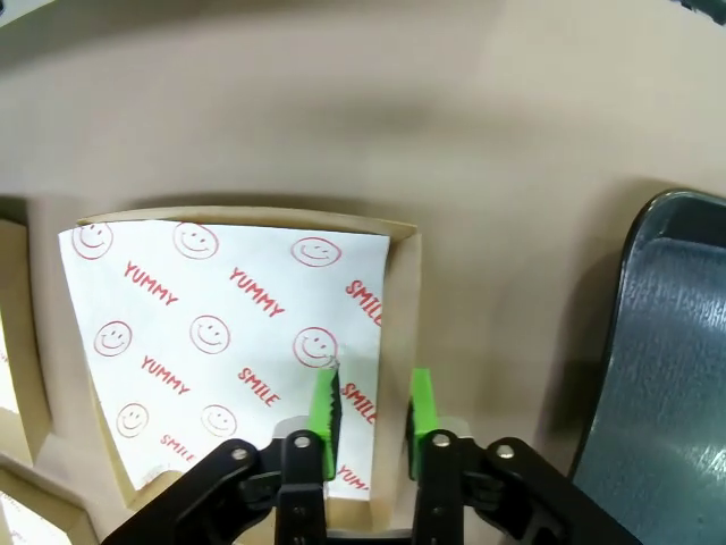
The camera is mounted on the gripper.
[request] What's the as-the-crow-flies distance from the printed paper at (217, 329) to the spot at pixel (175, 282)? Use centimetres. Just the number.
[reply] 2.6
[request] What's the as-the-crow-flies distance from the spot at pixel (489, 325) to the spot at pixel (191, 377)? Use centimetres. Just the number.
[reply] 13.0
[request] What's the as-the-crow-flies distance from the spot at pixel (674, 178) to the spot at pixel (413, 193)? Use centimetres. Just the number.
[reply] 12.0
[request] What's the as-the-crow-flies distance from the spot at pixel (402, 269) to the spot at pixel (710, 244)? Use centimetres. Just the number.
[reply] 14.5
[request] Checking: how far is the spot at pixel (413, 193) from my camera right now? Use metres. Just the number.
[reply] 0.153
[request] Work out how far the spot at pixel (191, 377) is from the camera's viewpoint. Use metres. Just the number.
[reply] 0.169
